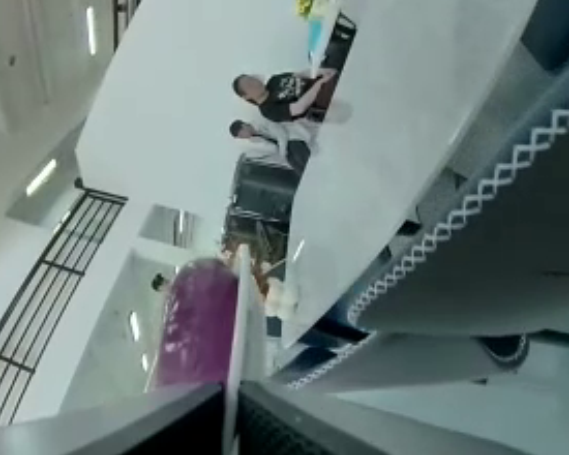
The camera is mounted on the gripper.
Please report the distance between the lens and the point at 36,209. Approx. 15.7 feet.
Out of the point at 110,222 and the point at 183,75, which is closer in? The point at 183,75.
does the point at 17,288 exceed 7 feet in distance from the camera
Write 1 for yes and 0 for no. 1
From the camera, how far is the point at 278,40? Approx. 10.3 feet.
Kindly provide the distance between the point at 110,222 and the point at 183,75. Approx. 9.3 feet.
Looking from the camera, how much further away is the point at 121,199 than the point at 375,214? Approx. 15.0 feet.
